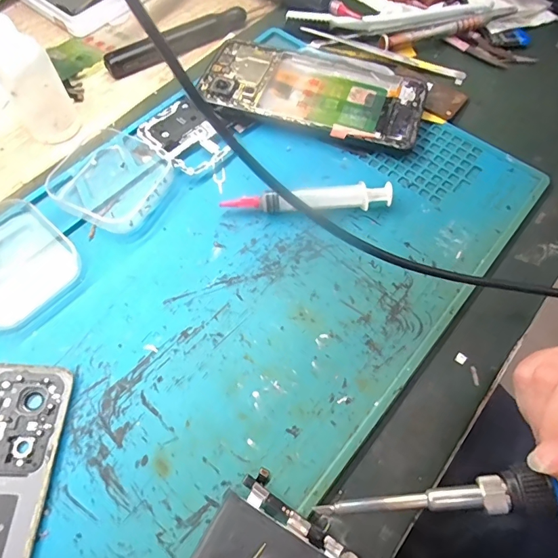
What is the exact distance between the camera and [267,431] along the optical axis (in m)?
0.211

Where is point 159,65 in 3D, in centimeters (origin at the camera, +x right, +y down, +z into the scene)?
(-9.7, -17.4, 34.8)

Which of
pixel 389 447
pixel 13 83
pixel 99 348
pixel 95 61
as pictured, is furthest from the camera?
pixel 95 61

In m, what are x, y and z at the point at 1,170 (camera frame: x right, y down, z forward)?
(-0.191, -0.075, 0.294)

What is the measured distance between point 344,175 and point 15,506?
0.254 meters

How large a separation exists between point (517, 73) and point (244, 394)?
0.326 m

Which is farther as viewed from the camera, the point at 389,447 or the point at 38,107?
the point at 38,107

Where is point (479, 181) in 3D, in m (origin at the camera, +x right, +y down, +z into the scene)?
(0.133, -0.065, 0.284)

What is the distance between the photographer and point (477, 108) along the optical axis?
323mm

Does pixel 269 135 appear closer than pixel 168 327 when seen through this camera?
No

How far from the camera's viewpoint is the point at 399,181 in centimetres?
28.5

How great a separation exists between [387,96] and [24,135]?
264 millimetres

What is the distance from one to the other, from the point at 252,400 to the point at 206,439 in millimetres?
29

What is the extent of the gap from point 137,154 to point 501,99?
0.898 ft

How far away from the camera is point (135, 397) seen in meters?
0.218

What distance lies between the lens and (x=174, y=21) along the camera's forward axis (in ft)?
1.238

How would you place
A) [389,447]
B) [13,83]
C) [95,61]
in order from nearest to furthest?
[389,447] → [13,83] → [95,61]

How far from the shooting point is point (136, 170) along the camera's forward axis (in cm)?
28.2

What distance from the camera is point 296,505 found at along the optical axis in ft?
0.637

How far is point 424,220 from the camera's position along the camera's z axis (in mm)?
269

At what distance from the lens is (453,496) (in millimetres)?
165

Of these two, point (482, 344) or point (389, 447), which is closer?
point (389, 447)

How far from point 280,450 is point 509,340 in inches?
5.46
